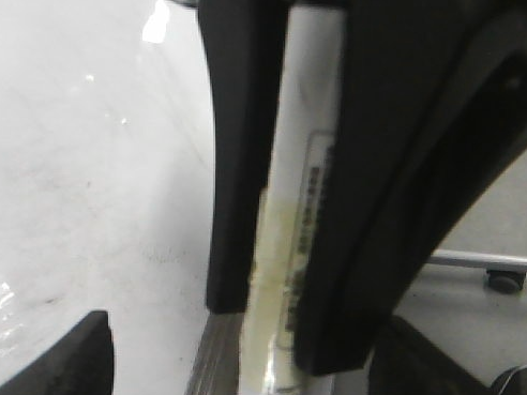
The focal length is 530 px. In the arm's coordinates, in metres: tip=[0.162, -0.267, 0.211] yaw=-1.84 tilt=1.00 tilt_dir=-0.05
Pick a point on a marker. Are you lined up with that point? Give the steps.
Marker: at (304, 123)
Where the gripper would land if lowered vertically: (241, 349)
Gap right in the image ~ 0.023 m
Gap up in the image ~ 0.030 m
Image right, in the arm's axes = (cos(yaw), sin(yaw)) = (cos(-1.84), sin(-1.84)) = (-0.266, -0.964)
Image up, in the arm's axes = (-sin(yaw), cos(yaw)) = (0.964, -0.266)
Move = gap right * image right + gap up * image up = 0.023 * (-0.266, -0.964) + 0.030 * (0.964, -0.266) = (0.023, -0.030) m
New position = tip + move = (0.162, -0.267) + (0.023, -0.030) = (0.185, -0.297) m
Length of the move = sqrt(0.023**2 + (-0.030)**2) = 0.038 m
Lined up (within 0.02 m)? 0.038 >= 0.02, so no
